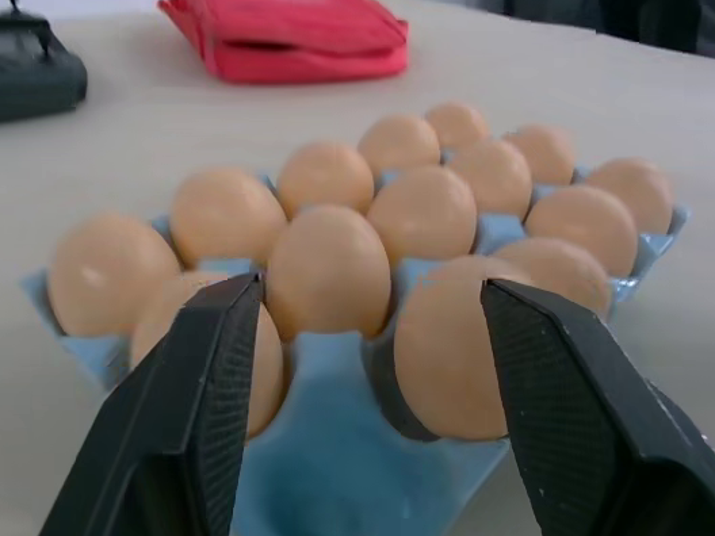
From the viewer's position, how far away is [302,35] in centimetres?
43.3

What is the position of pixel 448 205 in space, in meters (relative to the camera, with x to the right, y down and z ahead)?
(0.029, -0.020, 0.171)

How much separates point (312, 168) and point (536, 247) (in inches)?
3.13

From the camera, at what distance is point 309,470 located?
120 mm

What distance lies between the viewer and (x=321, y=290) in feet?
0.477

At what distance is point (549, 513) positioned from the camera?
76 mm

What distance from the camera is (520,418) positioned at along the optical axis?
0.087 m

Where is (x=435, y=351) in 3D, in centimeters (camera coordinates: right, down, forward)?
(1.8, 2.0, 13.0)

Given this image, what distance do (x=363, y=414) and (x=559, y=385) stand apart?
0.061 meters

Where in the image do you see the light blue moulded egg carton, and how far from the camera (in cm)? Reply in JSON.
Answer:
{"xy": [332, 509], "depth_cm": 11.7}

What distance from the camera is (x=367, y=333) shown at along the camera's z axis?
0.495ft

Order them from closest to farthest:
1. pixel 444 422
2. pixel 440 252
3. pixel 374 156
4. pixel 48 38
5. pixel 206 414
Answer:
pixel 206 414 < pixel 444 422 < pixel 440 252 < pixel 374 156 < pixel 48 38

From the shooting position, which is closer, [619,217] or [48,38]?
[619,217]

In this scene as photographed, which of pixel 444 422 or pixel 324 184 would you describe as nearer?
pixel 444 422

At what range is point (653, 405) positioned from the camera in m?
0.065

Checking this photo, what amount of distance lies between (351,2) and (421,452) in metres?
0.499

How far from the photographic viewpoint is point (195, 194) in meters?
0.174

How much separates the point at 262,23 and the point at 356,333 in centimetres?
35.5
